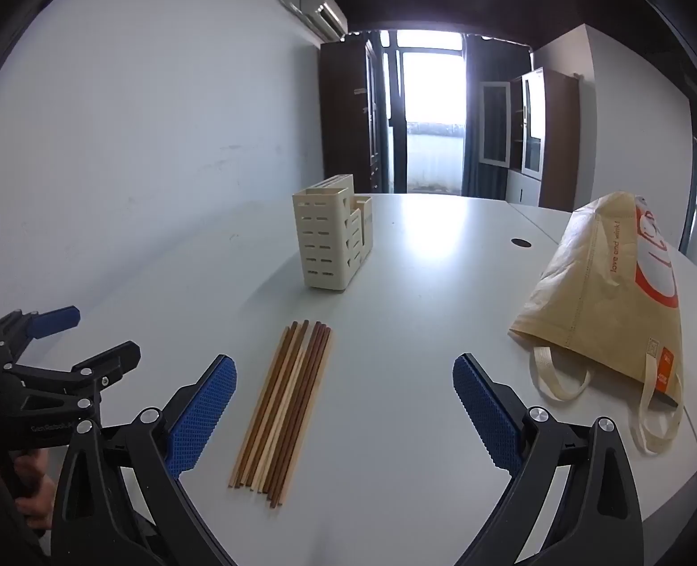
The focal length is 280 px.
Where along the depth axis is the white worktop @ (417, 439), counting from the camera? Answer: 21.6 centimetres
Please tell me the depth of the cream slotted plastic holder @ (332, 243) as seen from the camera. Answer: 41.3 centimetres
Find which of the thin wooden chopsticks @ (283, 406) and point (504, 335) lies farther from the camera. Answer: point (504, 335)
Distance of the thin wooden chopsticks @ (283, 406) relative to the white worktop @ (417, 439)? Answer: 13.5 centimetres
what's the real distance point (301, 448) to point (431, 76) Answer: 361.9 centimetres
